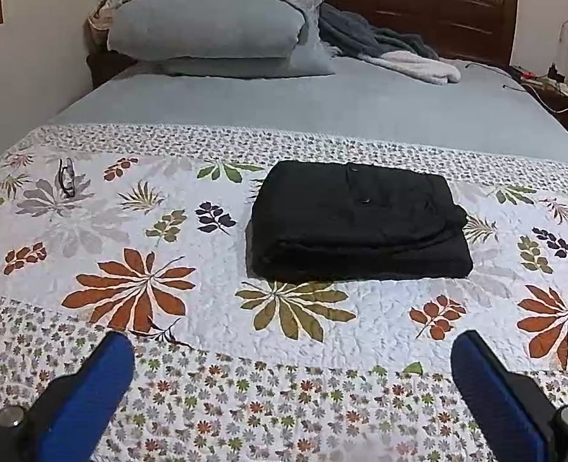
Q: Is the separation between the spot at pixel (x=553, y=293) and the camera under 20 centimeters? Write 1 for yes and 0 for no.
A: 0
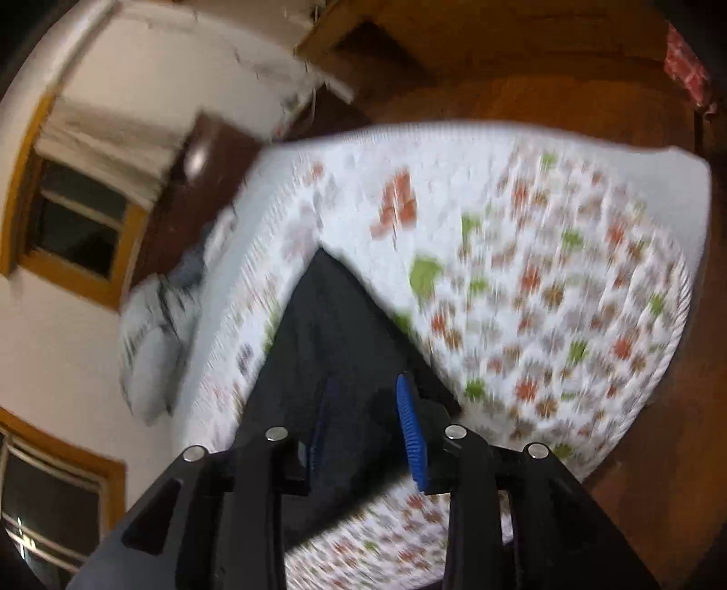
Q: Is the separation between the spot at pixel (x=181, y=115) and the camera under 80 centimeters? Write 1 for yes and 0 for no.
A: 0
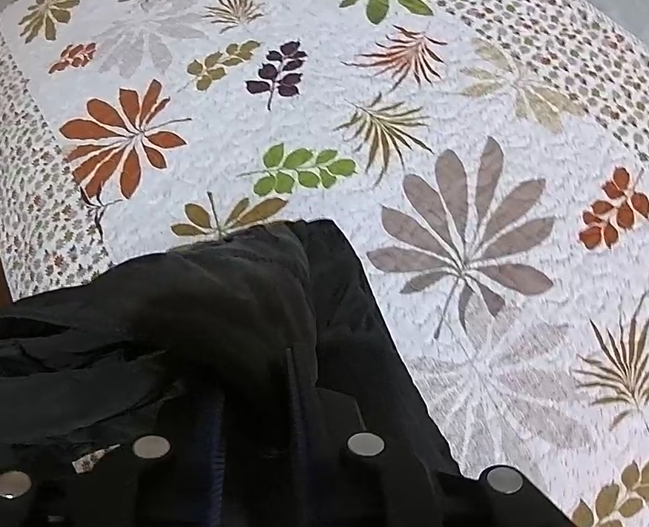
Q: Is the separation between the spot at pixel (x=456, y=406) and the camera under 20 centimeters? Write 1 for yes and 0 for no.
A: 0
